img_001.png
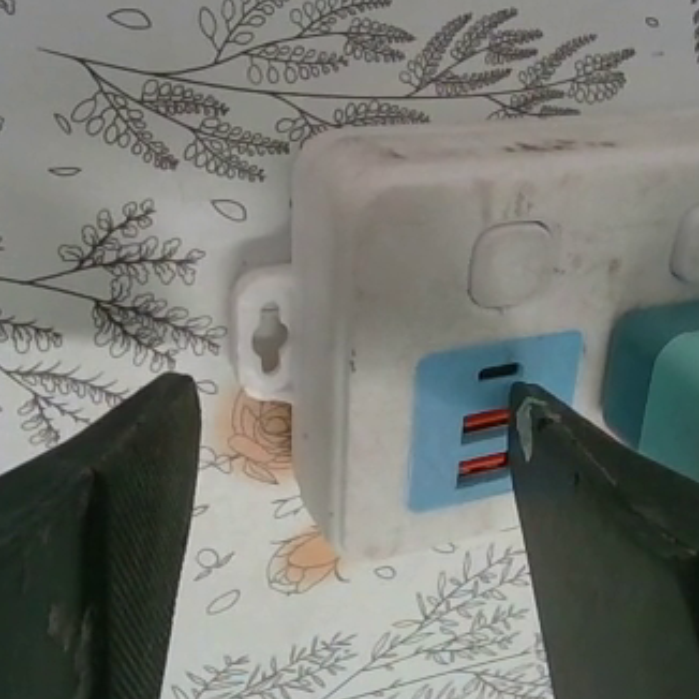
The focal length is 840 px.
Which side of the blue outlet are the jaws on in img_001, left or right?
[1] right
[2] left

[2]

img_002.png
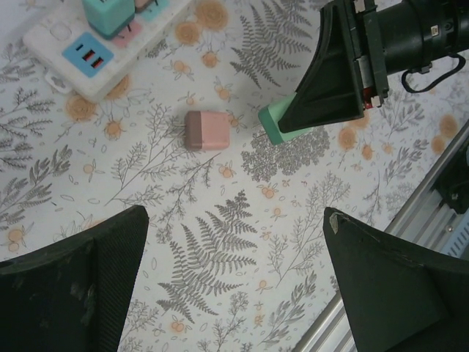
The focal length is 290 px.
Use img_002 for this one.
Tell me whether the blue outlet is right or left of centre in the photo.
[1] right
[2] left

[2]

